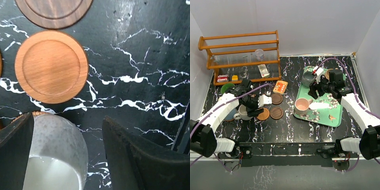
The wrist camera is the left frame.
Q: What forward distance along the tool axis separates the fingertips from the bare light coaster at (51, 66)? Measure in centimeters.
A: 9.0cm
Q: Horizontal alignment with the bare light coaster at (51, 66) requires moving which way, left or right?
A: Left
